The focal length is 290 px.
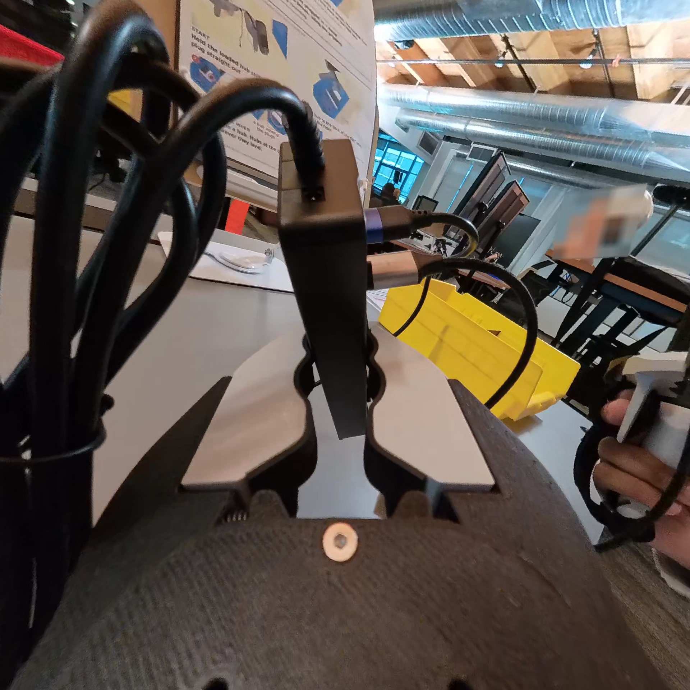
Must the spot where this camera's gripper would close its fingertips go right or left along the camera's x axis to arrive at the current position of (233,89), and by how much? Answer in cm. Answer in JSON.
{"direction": "left", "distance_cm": 1.7}

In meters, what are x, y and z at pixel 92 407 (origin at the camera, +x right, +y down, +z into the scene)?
(-0.046, 0.011, 0.052)

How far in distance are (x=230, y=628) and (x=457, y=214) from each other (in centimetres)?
127.9

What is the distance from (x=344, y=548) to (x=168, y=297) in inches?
2.50

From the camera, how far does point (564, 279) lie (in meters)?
1.729

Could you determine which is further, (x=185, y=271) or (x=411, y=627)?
(x=185, y=271)

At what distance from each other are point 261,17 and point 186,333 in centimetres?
37.5

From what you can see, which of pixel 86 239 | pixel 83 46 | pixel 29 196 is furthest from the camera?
pixel 29 196

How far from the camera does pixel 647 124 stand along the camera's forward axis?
3.346m

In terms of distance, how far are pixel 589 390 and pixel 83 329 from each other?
2.309 m

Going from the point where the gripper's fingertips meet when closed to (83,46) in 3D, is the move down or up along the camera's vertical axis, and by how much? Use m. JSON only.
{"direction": "up", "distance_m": 0.029}

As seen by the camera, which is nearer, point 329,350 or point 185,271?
point 185,271

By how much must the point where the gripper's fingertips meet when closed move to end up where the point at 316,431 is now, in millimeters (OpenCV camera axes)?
(-24, 85, 112)

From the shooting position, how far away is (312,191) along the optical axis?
0.228 feet

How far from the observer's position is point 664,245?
15.271 feet

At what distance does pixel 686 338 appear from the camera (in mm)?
243

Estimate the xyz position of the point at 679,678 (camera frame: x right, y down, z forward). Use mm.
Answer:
(1169, 1164, 1011)

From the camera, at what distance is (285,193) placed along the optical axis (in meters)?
0.070

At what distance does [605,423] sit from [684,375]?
0.075 meters

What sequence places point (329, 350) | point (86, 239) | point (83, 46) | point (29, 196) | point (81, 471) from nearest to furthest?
point (83, 46) < point (81, 471) < point (329, 350) < point (86, 239) < point (29, 196)

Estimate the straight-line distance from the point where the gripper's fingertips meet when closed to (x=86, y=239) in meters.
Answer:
0.410

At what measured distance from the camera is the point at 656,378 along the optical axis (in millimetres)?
173

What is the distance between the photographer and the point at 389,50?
4966mm

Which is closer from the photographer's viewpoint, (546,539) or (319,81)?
(546,539)

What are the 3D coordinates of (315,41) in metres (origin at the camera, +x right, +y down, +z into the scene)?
(-0.039, -0.405, 0.386)

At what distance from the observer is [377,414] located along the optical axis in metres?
0.080

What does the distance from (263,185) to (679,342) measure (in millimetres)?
452
